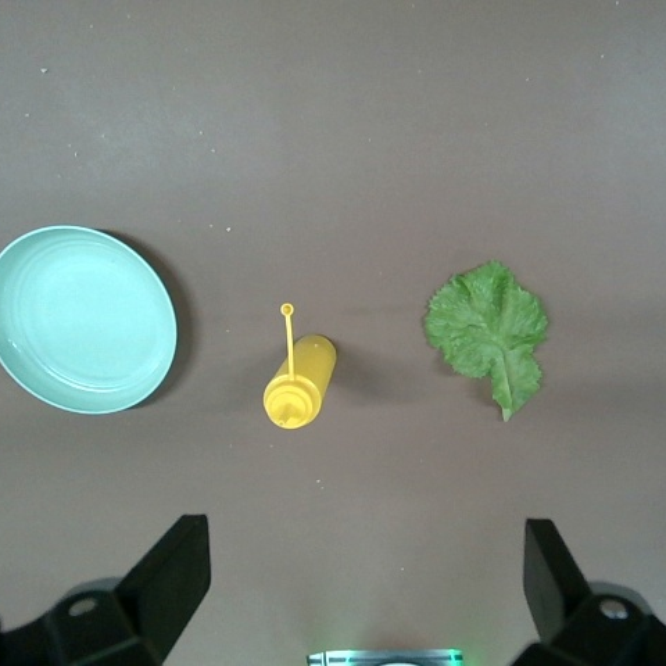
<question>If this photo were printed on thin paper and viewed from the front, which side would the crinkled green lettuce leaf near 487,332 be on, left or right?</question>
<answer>right</answer>
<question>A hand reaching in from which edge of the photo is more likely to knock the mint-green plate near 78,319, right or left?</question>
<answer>left</answer>
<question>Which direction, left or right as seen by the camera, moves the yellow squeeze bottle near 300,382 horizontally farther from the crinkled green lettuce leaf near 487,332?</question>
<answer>left</answer>
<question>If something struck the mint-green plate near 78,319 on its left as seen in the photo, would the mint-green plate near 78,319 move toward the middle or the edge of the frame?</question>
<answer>the middle</answer>
